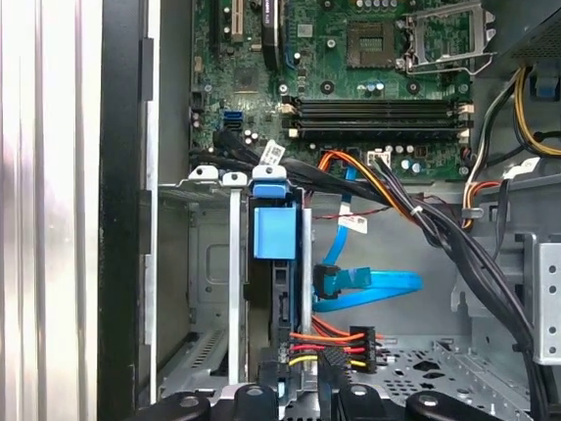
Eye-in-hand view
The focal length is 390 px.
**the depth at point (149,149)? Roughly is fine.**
19 cm

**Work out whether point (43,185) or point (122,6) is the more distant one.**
Point (43,185)

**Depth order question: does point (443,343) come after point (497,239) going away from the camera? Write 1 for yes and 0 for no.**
1

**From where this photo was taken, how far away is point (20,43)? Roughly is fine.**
37 cm

